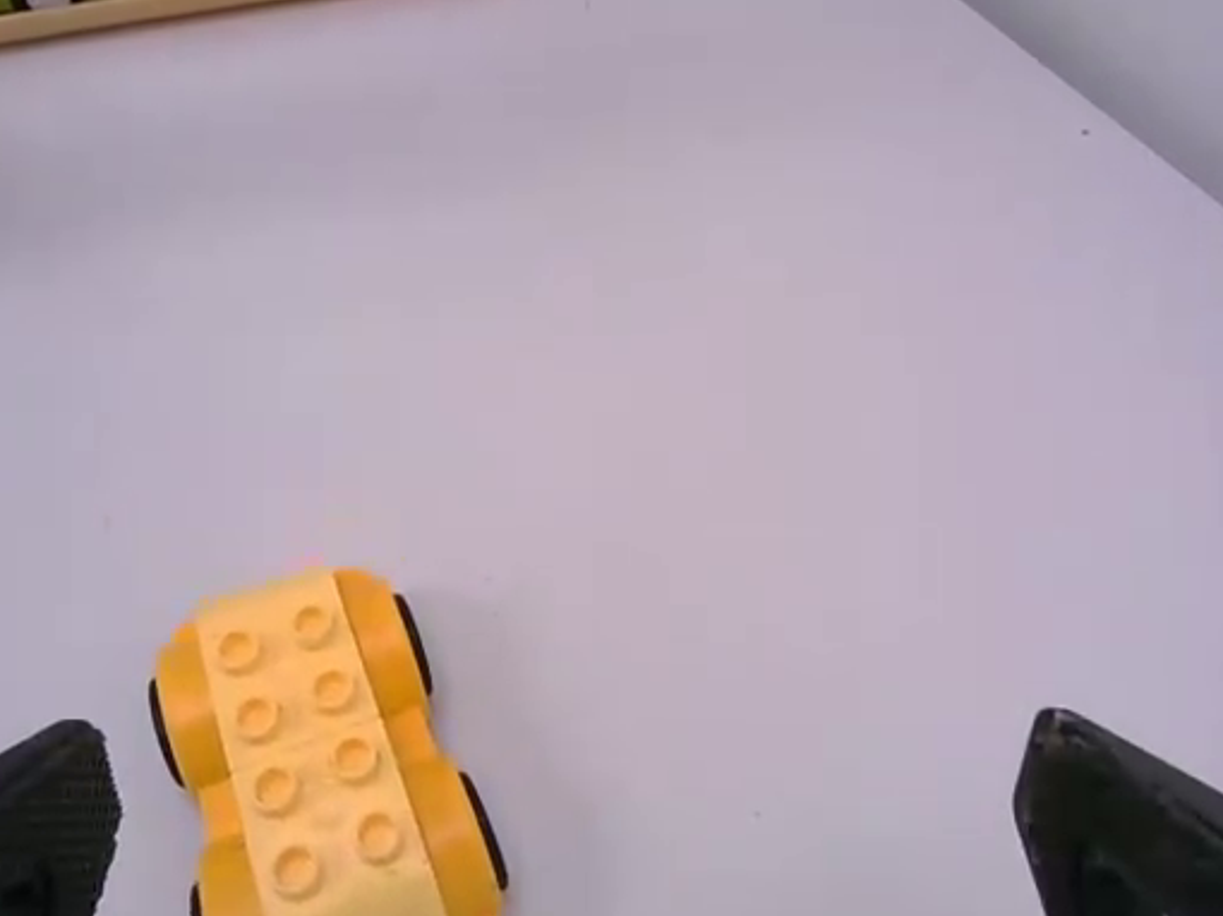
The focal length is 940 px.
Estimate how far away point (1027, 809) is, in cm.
9.4
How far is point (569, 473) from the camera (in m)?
0.29
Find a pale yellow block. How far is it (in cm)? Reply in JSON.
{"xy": [348, 893], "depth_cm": 17.7}
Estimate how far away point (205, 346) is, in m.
0.31
